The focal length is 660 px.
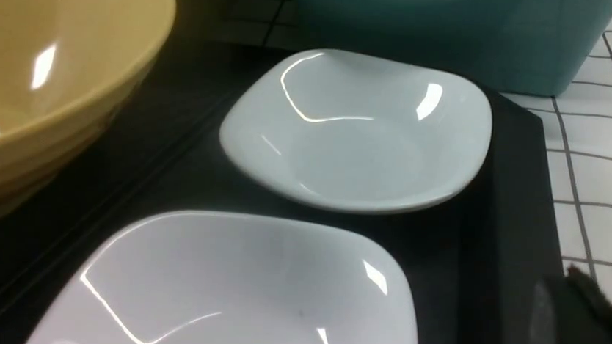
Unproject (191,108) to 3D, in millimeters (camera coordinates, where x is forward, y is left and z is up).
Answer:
(387, 65, 36)

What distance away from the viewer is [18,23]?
37.5 cm

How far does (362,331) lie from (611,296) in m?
0.115

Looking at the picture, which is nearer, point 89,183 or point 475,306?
point 475,306

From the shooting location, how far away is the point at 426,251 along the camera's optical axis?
0.298 meters

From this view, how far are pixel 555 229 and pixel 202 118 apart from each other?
20.3 centimetres

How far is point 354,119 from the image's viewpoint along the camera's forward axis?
0.373 meters

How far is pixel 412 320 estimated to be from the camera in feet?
0.777

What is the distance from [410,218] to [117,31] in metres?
0.170

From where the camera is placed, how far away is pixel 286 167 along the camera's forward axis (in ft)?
1.100

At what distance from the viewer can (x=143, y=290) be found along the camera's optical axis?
0.265 meters

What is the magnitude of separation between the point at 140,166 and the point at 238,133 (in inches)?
2.30

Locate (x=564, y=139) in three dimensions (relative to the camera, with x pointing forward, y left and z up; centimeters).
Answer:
(36.4, -14.6, 1.8)

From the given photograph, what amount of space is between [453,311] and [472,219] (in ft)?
0.155

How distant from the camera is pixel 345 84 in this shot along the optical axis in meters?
0.379

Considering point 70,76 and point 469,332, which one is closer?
point 469,332

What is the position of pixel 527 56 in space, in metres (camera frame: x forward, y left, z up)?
(0.373, -0.128, 0.067)

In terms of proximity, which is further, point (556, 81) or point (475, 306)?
point (556, 81)

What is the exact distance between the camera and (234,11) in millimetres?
474

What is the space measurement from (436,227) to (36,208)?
0.186 meters

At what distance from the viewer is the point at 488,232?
0.277 metres
